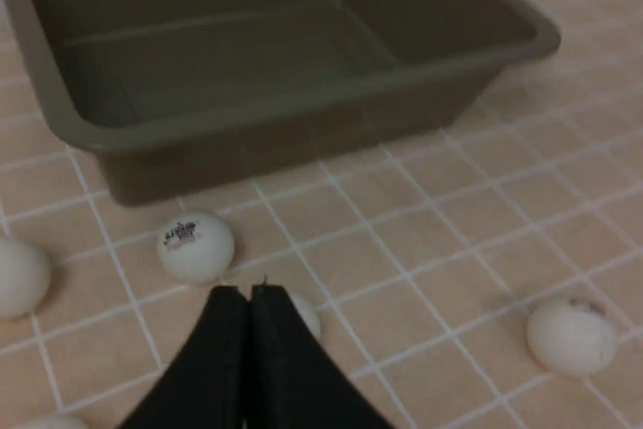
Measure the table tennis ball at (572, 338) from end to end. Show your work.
True size ≈ 3.7 cm
Edge pixels: (572, 297), (572, 376)
Size in the image = 376 − 297 = 79 px
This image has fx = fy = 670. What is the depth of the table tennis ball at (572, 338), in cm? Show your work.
Distance = focal length × true size / size in the image = 670 × 3.7 / 79 = 31.4 cm
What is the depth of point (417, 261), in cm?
37.7
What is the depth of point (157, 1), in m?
0.498
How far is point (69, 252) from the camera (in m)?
0.361
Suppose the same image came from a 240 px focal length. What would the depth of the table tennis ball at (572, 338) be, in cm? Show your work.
Distance = focal length × true size / size in the image = 240 × 3.7 / 79 = 11.2 cm
